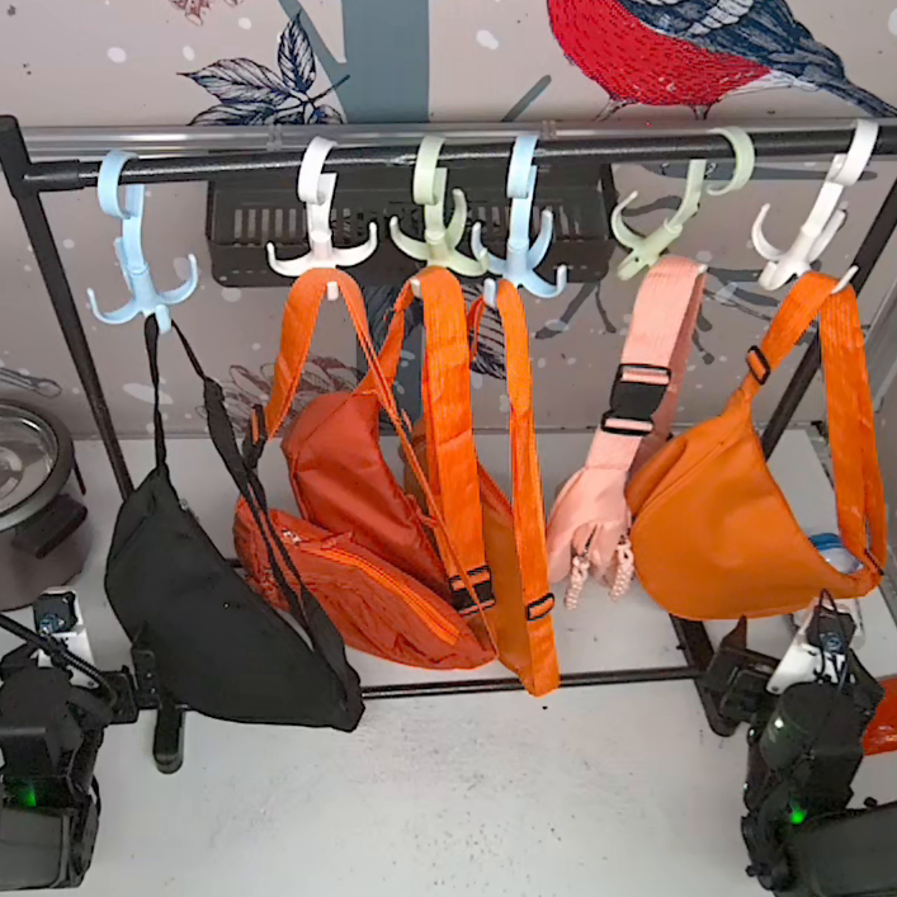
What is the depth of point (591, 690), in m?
0.979
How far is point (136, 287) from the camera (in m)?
0.670
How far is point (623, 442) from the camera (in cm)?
78.8
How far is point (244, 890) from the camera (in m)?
0.894
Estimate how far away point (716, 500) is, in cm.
86.2
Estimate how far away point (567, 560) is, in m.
0.854
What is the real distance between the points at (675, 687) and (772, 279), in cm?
46.3
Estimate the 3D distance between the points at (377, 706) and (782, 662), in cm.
39.4
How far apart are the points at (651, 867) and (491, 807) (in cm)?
15.6
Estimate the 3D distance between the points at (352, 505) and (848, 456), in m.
0.454
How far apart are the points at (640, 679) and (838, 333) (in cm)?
43.1
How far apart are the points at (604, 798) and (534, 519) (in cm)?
31.5
